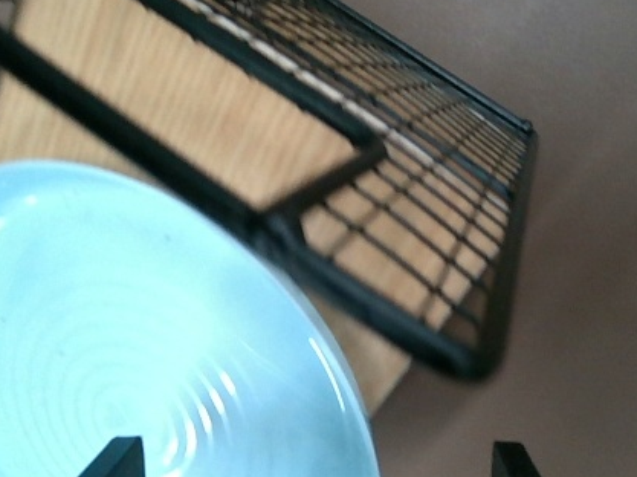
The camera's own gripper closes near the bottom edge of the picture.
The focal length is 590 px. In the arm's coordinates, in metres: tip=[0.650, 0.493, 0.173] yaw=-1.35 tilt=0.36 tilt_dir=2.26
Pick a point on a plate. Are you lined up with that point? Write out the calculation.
Plate: at (61, 309)
Going straight down, the gripper lands at: (334, 437)
Offset right in the picture ≈ -0.095 m
Offset up in the picture ≈ 0.029 m
Picture right, in the arm's axes = (cos(yaw), sin(yaw)) = (cos(-1.35), sin(-1.35)) = (0.219, -0.976)
Picture up, in the arm's axes = (-sin(yaw), cos(yaw)) = (0.976, 0.219)
Move = offset right * picture right + offset up * picture up = -0.095 * (0.219, -0.976) + 0.029 * (0.976, 0.219) = (0.007, 0.099) m
Goal = tip + move = (0.650, 0.493) + (0.007, 0.099) = (0.657, 0.592) m
Length of the move = sqrt(0.007^2 + 0.099^2) = 0.099 m
Lined up (within 0.02 m)? 0.099 >= 0.02, so no
